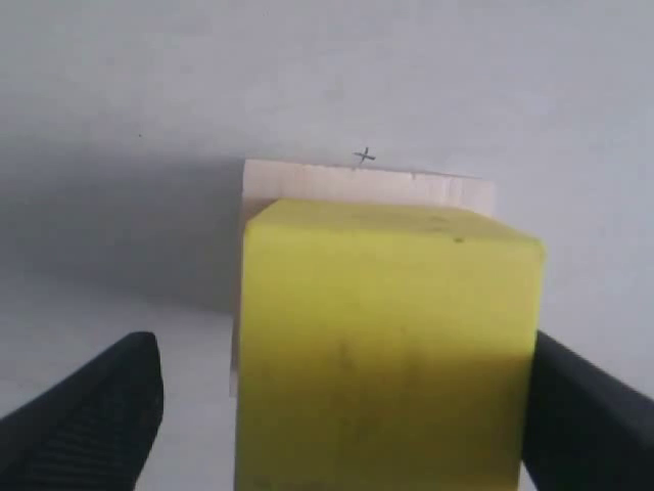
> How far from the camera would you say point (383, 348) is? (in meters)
0.10
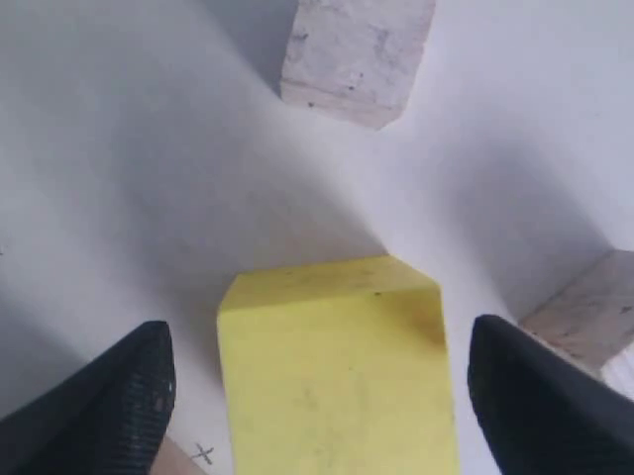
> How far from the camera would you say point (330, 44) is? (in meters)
0.14
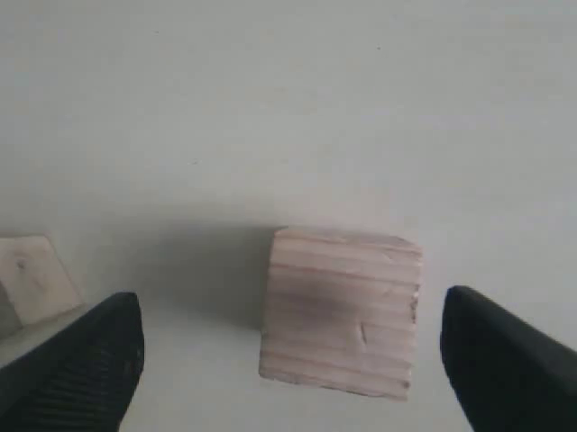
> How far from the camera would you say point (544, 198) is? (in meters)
0.19
